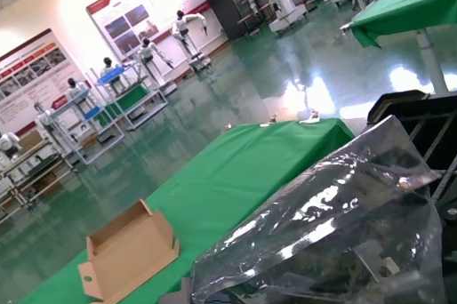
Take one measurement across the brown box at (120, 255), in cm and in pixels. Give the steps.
Real span ≈ 29.6 cm
Endpoints: (82, 285), (167, 221)
Span in the image = sqrt((167 - 82)^2 + (285 - 221)^2) = 106 px
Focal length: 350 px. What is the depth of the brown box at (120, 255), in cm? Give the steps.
Distance from the camera = focal length * real span / span in the image = 350 * 29.6 / 106 = 97.7 cm
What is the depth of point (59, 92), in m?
8.432
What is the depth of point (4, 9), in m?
7.886
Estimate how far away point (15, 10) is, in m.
7.973
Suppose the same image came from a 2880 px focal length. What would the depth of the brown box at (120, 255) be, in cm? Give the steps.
Distance from the camera = focal length * real span / span in the image = 2880 * 29.6 / 106 = 804.2 cm
